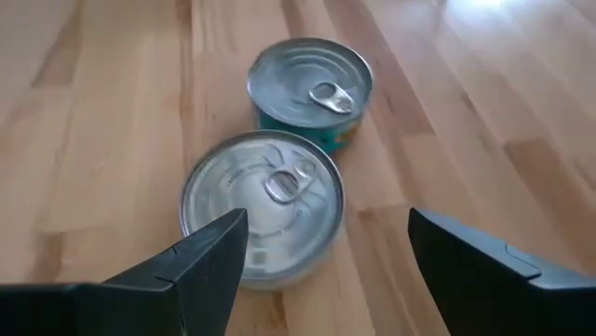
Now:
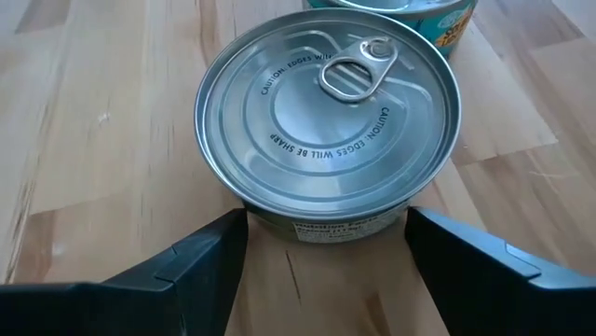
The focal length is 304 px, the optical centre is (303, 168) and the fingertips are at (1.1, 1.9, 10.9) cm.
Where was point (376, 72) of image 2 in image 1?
[301, 183]
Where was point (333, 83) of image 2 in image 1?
[273, 187]
